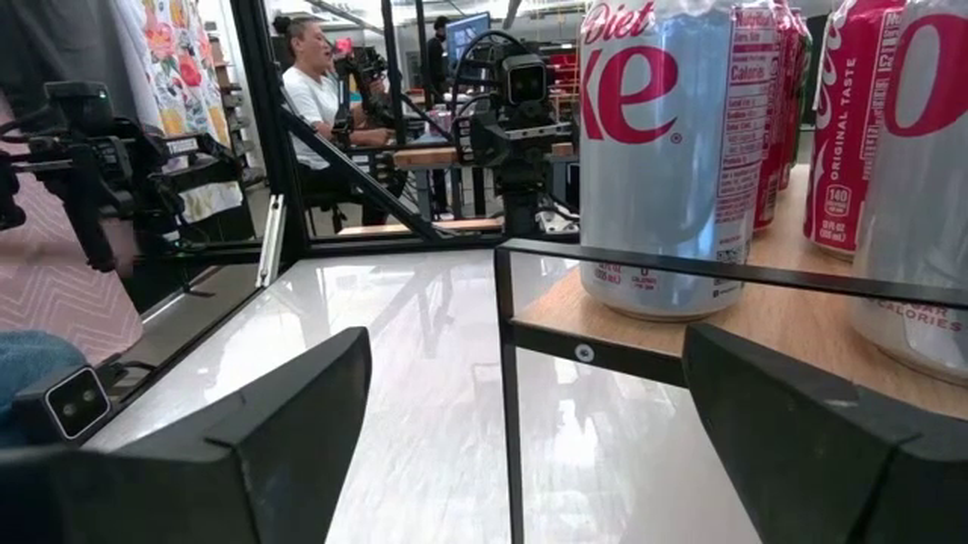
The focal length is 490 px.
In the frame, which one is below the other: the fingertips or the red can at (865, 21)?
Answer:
The fingertips.
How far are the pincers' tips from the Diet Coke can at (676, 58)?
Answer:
Roughly 10.6cm.
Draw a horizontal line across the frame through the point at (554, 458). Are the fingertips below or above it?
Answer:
Above.
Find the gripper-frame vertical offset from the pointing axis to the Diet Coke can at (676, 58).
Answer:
Up 6.6cm.
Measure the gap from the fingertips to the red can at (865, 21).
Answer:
Roughly 21.7cm.
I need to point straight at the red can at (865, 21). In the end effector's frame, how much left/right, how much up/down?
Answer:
Right 14.9cm / up 8.4cm.
